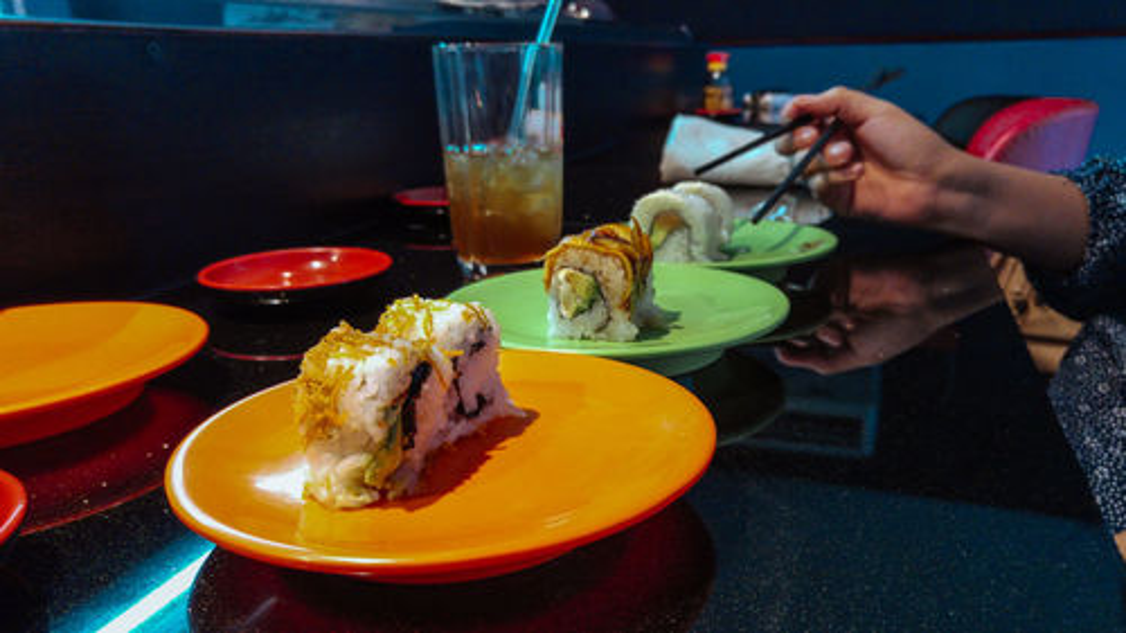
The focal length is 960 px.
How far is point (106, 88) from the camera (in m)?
0.495
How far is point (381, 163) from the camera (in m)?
0.729
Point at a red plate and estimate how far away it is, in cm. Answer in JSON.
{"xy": [293, 269], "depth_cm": 50.9}
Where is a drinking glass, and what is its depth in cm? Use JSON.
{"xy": [501, 149], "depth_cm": 51.9}
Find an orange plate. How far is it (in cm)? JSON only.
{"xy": [467, 489], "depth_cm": 28.7}
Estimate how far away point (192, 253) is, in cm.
56.0
